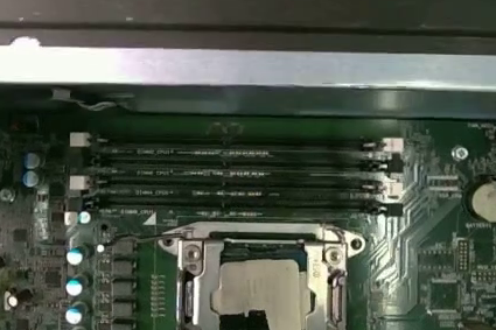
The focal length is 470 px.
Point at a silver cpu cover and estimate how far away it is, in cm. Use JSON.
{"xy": [304, 300], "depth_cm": 22.5}
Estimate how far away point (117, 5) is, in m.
0.083
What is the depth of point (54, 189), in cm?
23.2
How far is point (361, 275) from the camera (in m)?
0.231
